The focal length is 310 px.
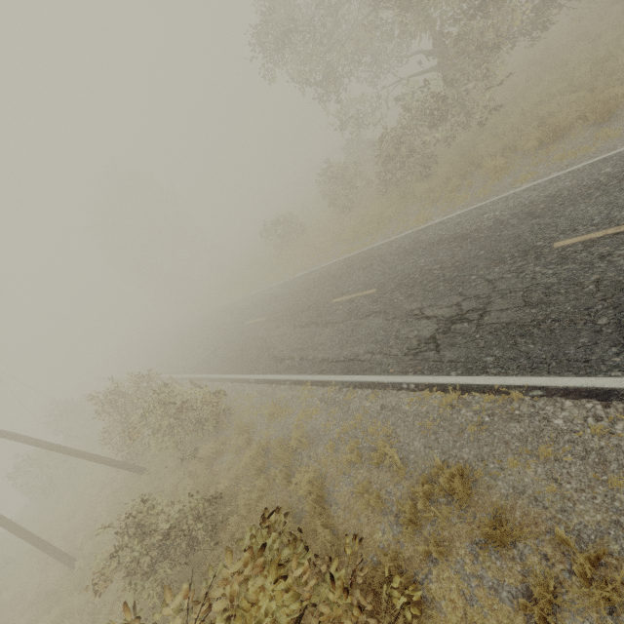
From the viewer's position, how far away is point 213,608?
3.01 meters

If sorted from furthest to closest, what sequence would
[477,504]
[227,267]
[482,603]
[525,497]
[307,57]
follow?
1. [227,267]
2. [307,57]
3. [477,504]
4. [525,497]
5. [482,603]

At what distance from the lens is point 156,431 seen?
10992mm

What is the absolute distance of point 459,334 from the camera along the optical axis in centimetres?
724

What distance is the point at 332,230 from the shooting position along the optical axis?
64.7 feet

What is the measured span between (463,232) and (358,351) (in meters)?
5.21

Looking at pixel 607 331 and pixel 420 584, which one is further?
pixel 607 331

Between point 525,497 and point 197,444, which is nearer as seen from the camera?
point 525,497

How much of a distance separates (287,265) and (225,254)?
102 feet

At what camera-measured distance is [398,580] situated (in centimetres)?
458

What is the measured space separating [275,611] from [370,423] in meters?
4.73

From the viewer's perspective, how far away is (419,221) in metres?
13.3

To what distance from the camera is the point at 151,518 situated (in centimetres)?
741

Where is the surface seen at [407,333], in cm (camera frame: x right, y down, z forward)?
(257, 59, 845)

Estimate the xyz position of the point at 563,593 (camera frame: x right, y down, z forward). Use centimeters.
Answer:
(300, 336, 373)

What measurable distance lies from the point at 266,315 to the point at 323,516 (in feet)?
38.5

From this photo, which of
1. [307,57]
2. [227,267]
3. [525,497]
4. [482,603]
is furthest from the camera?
[227,267]

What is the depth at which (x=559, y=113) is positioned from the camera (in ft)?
38.3

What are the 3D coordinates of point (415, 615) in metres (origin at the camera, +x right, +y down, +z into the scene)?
(1.51, 4.43, 4.55)

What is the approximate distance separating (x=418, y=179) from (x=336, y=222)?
5825 mm

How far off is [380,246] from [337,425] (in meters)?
8.50
